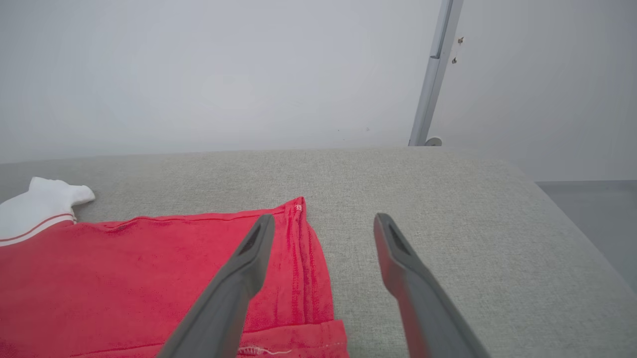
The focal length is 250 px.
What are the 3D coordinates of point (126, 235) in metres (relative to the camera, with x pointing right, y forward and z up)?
(-0.207, 0.262, -0.062)

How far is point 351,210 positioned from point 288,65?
336mm

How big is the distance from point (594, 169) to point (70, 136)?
1372 mm

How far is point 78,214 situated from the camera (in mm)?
295

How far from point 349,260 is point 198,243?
15.3 centimetres

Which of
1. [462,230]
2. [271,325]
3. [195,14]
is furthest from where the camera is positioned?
[195,14]

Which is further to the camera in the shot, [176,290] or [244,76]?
[244,76]

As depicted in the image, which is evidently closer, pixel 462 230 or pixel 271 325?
pixel 271 325

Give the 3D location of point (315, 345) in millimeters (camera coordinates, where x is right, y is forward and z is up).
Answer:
(-2, 170, -116)

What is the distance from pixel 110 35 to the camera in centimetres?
42.6

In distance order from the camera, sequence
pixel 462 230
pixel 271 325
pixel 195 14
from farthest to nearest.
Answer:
pixel 195 14
pixel 462 230
pixel 271 325

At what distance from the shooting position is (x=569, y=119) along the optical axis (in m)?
0.583

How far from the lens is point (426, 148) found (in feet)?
1.350

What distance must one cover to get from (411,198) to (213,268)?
23.5cm

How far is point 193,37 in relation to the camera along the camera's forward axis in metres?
0.443

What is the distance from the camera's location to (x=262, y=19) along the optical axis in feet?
1.412

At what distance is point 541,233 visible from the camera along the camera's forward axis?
267 millimetres

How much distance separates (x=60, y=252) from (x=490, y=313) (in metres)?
0.417

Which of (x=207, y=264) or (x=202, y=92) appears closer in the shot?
(x=207, y=264)

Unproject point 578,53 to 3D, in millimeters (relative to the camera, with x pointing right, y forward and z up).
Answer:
(538, 488, 260)

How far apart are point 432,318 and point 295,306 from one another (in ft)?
0.534

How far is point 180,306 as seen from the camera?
204 mm

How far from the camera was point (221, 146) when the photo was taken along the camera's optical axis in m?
0.584
